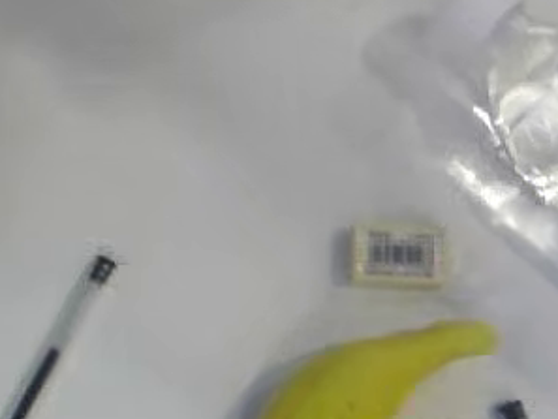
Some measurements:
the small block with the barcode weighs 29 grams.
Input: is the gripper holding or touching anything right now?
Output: nothing that can be seen
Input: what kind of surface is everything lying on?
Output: things are lying on a plain white or light grey surface.
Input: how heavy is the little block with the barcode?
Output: it weighs 29 grams.
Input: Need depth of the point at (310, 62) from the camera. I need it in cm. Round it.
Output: 35cm
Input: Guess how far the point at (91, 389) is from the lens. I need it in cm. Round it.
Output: 31cm
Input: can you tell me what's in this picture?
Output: a yellow banana, a pen, a small pale block with a barcode on it and some shiny clear plastic are on a white surface, with a bit of something dark at the bottom right.
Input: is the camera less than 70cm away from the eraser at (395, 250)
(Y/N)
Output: Y
